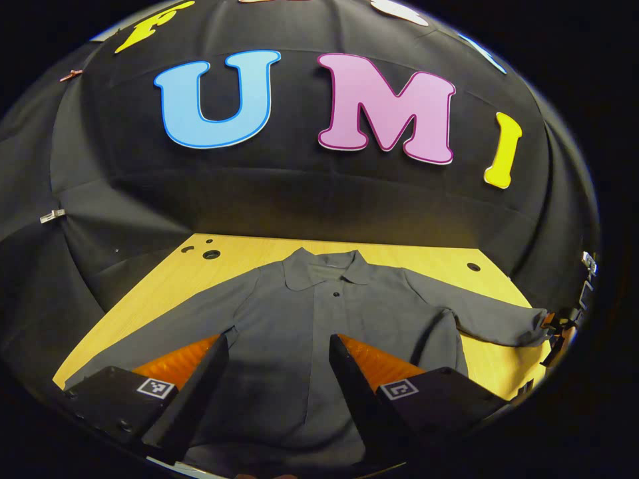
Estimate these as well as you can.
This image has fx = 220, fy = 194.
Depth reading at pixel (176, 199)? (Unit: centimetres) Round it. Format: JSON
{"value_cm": 54}
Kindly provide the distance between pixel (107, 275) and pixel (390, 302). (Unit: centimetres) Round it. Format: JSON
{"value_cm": 90}
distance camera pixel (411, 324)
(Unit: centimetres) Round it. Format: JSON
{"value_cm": 34}
